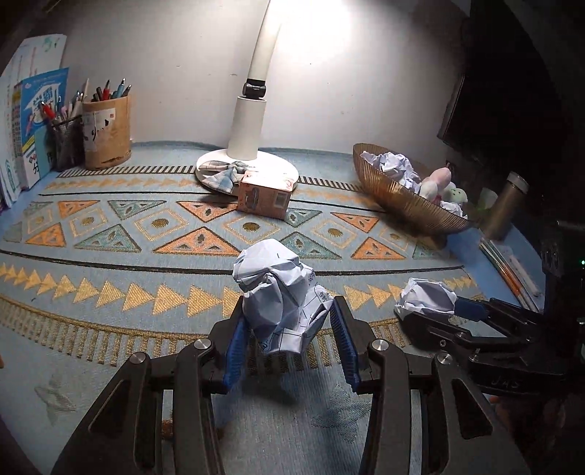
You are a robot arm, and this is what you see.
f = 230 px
- Is pixel (416, 126) in front of pixel (146, 208), as seen from the camera?
- nope
- From pixel (416, 126), how far is pixel (415, 323)? Roughly is fine.
- 472 millimeters
- Which of pixel (415, 323) and pixel (233, 359) is at the greater distance from the camera?
- pixel (415, 323)
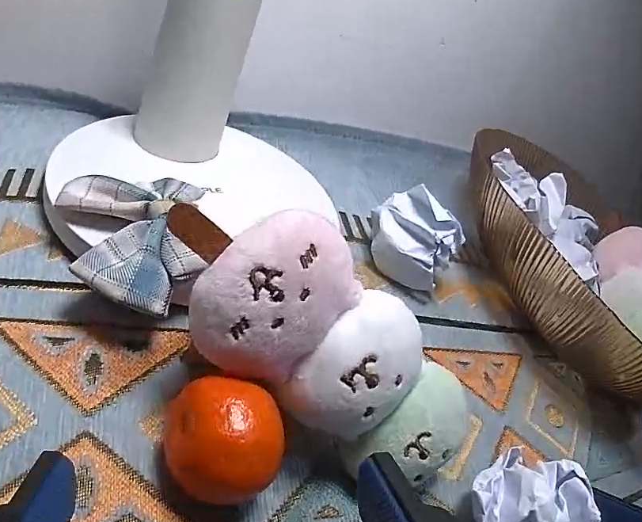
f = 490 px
- Is pixel (161, 35) in front of pixel (381, 49), as seen from the camera?
- yep
- From pixel (108, 459), how far is pixel (381, 49)? Roughly is fine.
- 314 millimeters
- Which of pixel (39, 171) and pixel (38, 238) is at the greater distance from the camera?
- pixel (39, 171)
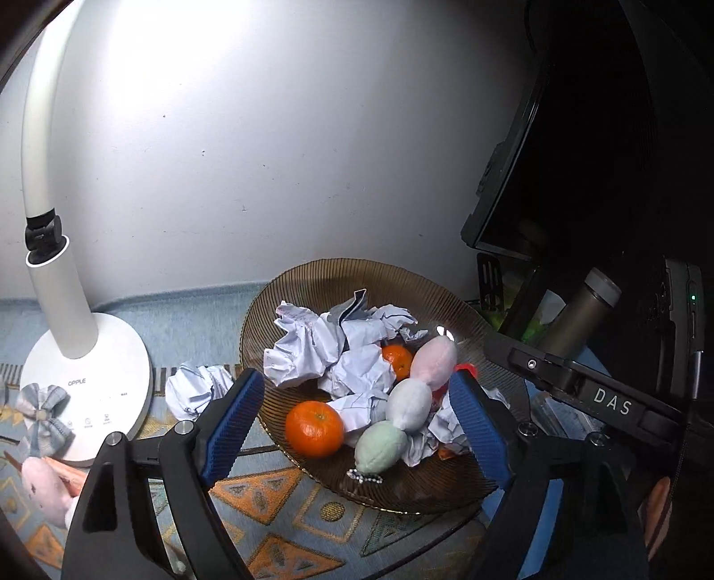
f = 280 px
- Is pixel (276, 470) in front of pixel (576, 391), as seen from the camera?
- nope
- From pixel (576, 391), how far is pixel (362, 279)? Roughly is fine.
- 261 millimeters
- Which of pixel (334, 155) and pixel (159, 422) is at the greater distance from the camera?
- pixel (334, 155)
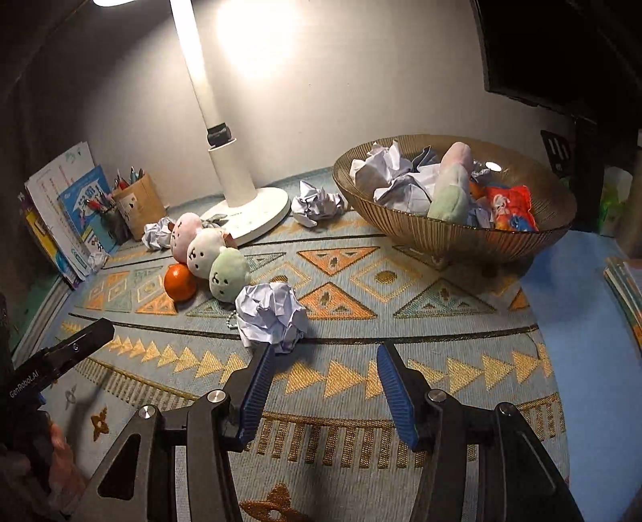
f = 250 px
- Is pixel (254, 260) in front of pixel (342, 348), as seen from the camera?
- nope
- From pixel (420, 174), how far is pixel (124, 387)? Roughly is fine.
- 381 millimeters
- Which of pixel (149, 347) and pixel (490, 134) is at the greater distance from the camera?
- pixel (490, 134)
